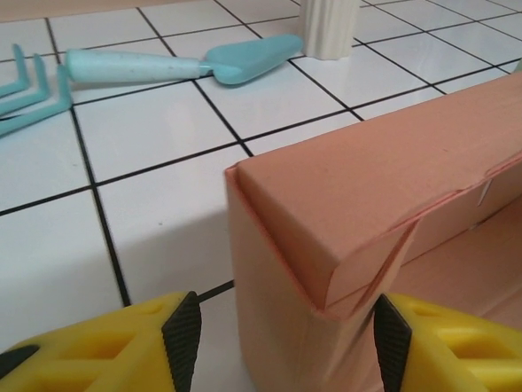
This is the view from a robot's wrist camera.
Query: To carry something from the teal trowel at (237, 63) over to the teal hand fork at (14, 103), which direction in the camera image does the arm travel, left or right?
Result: Left
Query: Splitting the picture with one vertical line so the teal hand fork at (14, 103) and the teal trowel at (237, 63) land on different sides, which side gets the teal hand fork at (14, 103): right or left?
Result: Left
